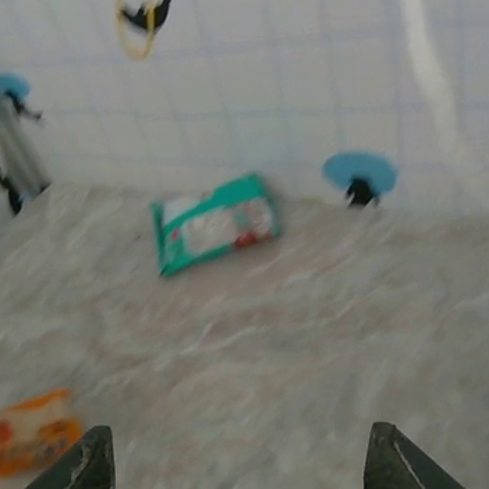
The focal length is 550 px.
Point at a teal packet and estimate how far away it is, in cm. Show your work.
Pixel: (198, 229)
Opposite edges: (156, 240), (271, 206)
Apparent size = √((271 − 156)² + (240 − 206)²) = 120 px
True size ≈ 14.2 cm
Distance = focal length × true size / apparent size = 550 × 14.2 / 120 = 65.1 cm
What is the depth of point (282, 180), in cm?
69.6
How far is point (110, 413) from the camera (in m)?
0.504
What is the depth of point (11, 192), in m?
0.920
